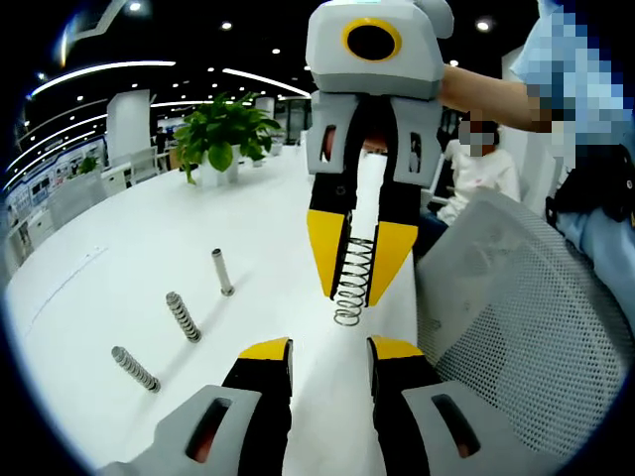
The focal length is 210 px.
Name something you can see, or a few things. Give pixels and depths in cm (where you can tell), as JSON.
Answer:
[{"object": "mesh chair", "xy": [516, 297]}, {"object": "spring", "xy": [352, 284], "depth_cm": 11.4}, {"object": "bare pin", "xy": [220, 273], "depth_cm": 21.3}]

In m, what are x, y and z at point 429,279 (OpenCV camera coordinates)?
(0.143, 0.053, 0.266)

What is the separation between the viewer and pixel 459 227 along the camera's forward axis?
24.8 centimetres

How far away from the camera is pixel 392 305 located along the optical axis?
23.4cm

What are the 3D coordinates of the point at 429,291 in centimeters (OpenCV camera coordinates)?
(13.7, 6.7, 25.3)

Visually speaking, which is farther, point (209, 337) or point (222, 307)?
point (222, 307)

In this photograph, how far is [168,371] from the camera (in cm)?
12.7

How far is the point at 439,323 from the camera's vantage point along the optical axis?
0.681 feet

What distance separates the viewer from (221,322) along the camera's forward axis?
19.2 centimetres

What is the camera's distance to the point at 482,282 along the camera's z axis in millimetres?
183

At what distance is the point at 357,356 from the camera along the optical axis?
0.573 feet

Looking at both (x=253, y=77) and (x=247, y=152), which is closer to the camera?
(x=247, y=152)

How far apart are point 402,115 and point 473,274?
194 millimetres

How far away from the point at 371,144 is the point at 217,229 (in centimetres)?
33.0

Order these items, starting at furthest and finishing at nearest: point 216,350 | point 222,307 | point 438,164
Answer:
point 222,307 → point 216,350 → point 438,164

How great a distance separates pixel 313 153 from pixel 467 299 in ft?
0.71

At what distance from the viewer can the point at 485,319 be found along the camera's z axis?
158 millimetres

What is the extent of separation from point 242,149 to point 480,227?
0.63 metres
